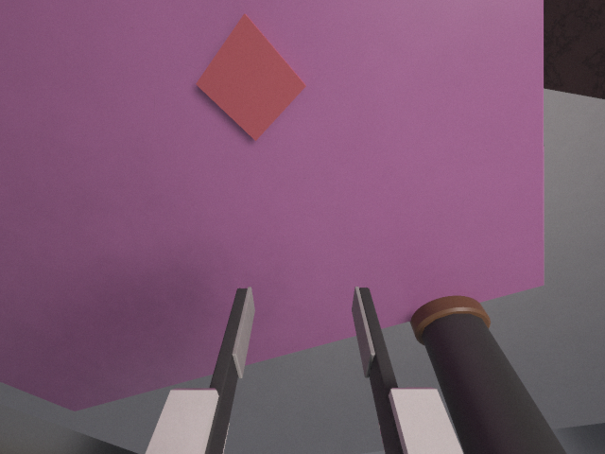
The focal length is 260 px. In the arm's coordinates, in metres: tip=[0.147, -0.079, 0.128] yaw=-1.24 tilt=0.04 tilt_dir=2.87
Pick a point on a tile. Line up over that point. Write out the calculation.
Tile: at (250, 79)
Going straight down, the gripper lands at: (305, 191)
Gap right in the image ≈ -0.038 m
Gap up in the image ≈ 0.089 m
Image right, in the arm's axes = (cos(yaw), sin(yaw)) = (cos(-1.24), sin(-1.24)) = (0.325, -0.946)
Image up, in the arm's axes = (-sin(yaw), cos(yaw)) = (0.946, 0.325)
Move = gap right × image right + gap up × image up = -0.038 × (0.325, -0.946) + 0.089 × (0.946, 0.325) = (0.072, 0.065) m
Goal = tip + move = (0.147, -0.079) + (0.072, 0.065) = (0.219, -0.014) m
Distance to move = √(0.072² + 0.065²) = 0.097 m
Lined up before the move (within 0.02 m)? 0.097 ≥ 0.02, so no
